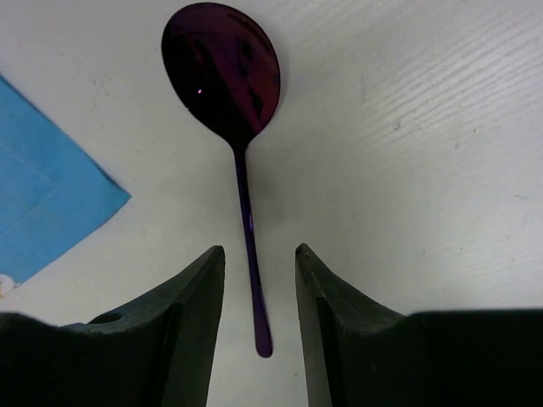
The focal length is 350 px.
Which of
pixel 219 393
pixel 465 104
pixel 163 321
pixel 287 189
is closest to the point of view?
pixel 163 321

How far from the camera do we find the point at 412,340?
3.4cm

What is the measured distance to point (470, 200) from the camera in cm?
15.4

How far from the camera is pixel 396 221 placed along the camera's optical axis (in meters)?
0.16

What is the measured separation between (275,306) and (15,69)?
170mm

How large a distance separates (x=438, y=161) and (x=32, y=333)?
148 mm

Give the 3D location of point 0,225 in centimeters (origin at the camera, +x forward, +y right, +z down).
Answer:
(18.8, -14.8, 1.2)

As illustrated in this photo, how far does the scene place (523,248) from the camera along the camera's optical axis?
166 millimetres

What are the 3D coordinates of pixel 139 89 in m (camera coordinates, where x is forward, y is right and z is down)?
(0.138, -0.053, -0.046)

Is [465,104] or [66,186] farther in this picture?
[66,186]

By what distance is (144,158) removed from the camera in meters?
0.16

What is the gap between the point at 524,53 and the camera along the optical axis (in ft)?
0.39

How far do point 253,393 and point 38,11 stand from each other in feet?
0.89

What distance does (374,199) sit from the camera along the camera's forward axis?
158 mm

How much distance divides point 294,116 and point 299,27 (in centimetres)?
3.2

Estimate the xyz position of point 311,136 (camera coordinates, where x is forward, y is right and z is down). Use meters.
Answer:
(0.143, 0.016, -0.028)

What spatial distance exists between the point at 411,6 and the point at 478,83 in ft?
0.12

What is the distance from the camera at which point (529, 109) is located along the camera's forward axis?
13.0 cm

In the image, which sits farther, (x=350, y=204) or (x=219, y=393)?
(x=219, y=393)

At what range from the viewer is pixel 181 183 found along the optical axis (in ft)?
0.53

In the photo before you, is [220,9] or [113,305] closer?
[220,9]

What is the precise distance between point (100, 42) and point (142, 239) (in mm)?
98

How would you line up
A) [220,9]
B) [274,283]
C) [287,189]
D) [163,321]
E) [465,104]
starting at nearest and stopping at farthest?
[163,321]
[220,9]
[465,104]
[287,189]
[274,283]
